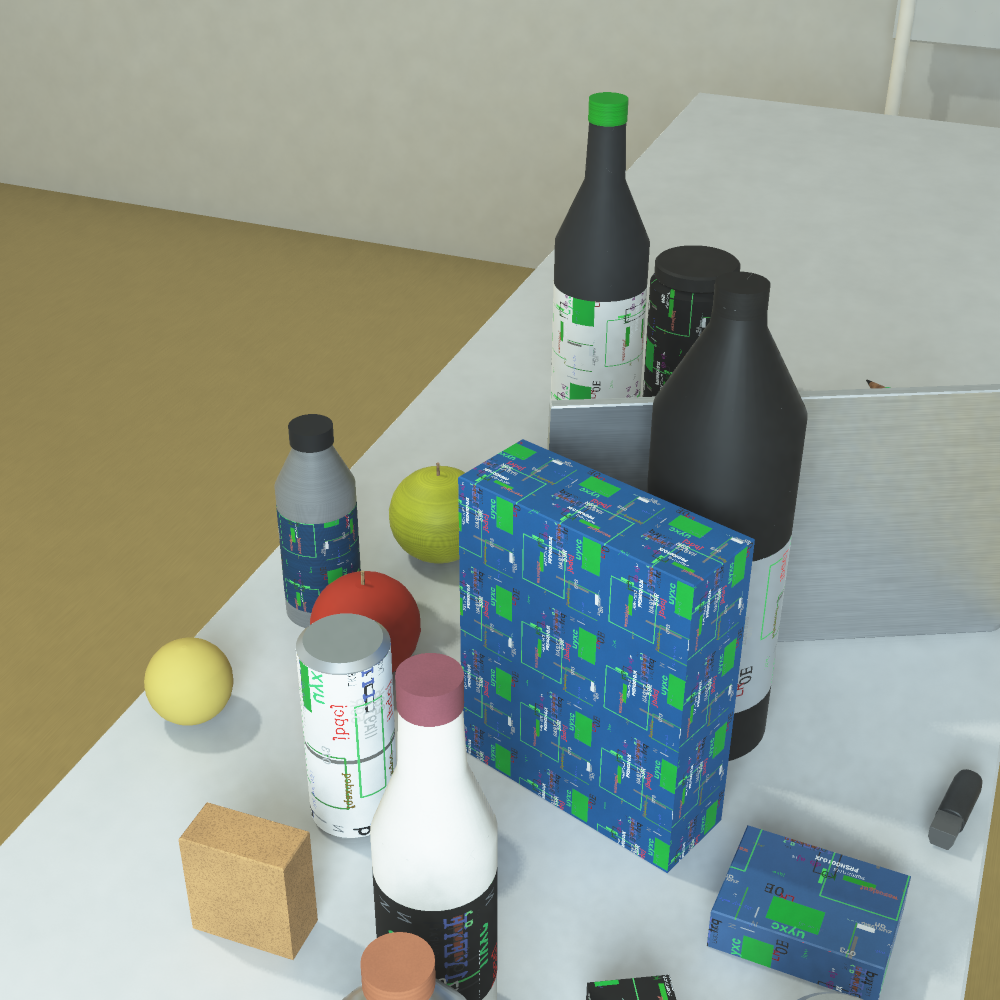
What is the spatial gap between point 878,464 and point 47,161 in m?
3.454

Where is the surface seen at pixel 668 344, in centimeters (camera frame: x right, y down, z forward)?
(14.5, -13.4, 124.3)

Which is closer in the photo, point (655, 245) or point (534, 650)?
point (534, 650)

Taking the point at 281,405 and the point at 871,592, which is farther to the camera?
the point at 281,405

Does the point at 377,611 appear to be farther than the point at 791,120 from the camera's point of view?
No

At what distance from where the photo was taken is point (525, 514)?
2.593 ft

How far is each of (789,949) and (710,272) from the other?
620 millimetres

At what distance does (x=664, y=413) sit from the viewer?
0.814 meters

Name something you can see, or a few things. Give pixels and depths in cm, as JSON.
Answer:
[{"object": "bottle", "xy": [314, 516], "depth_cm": 97.9}, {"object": "box", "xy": [249, 880], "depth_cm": 76.2}]

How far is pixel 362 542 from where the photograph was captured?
1.125 meters

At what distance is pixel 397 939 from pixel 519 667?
276 mm

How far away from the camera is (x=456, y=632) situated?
3.378 ft

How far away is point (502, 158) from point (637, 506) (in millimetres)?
2748

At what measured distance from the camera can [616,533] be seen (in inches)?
30.19

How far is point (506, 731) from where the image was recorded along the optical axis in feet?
2.906

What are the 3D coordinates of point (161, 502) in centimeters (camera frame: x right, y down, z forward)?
(-61.8, 0.5, 263.9)

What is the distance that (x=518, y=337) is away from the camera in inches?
56.19

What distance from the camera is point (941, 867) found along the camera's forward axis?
0.844 metres
